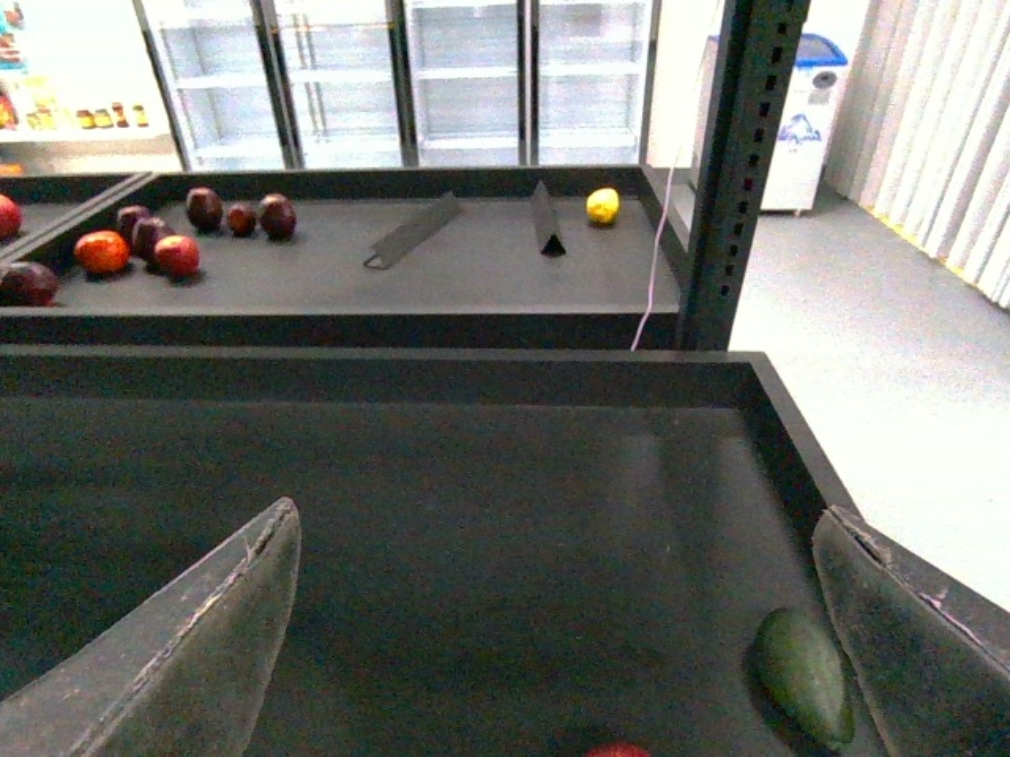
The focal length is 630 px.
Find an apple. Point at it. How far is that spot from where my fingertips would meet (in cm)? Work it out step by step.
Where the fingertips would meet: pixel (554, 527), depth ≈ 10.0 cm
Apple: pixel (177, 253), depth ≈ 116.9 cm
Forward = object depth - fingertip depth = 116.9 - 10.0 = 106.9 cm
Right of the fingertips ≈ -62.1 cm
Down from the fingertips ≈ -27.2 cm
Straight-line distance = √(forward² + right² + down²) = √(106.9² + (-62.1)² + (-27.2)²) = 126.6 cm
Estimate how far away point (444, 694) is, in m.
0.493
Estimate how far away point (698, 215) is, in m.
0.743
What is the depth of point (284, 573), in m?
0.094
